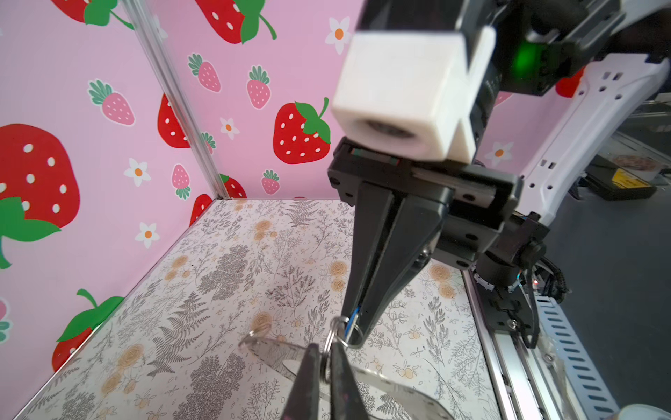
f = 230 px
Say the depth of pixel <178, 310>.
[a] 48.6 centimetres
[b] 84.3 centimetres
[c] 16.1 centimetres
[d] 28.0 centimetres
[a]
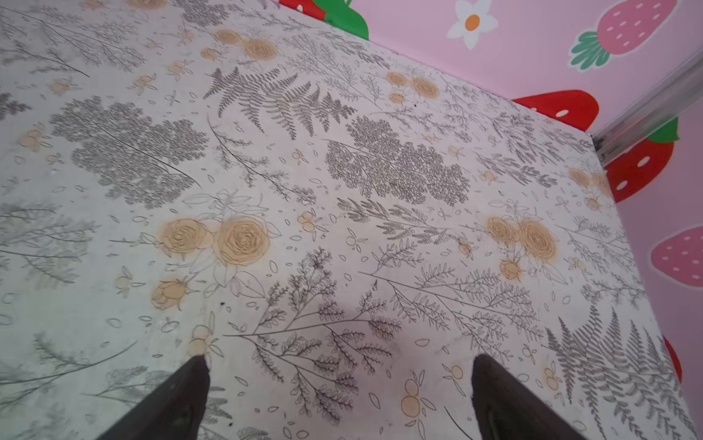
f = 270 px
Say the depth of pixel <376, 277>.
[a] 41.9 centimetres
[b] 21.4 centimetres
[b]
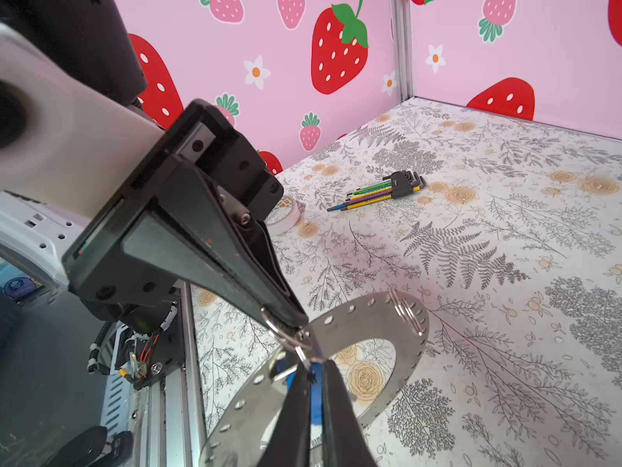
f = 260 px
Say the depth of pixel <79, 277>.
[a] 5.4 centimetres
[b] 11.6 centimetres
[b]
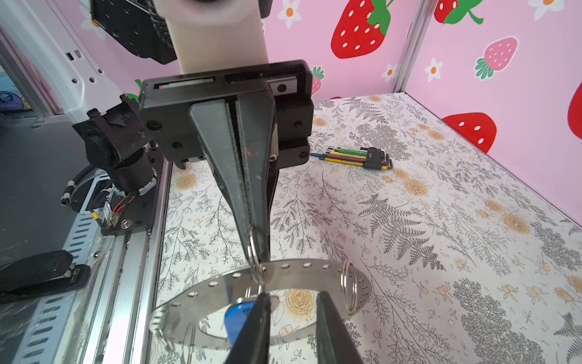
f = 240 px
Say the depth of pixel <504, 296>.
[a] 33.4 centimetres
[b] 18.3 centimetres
[a]
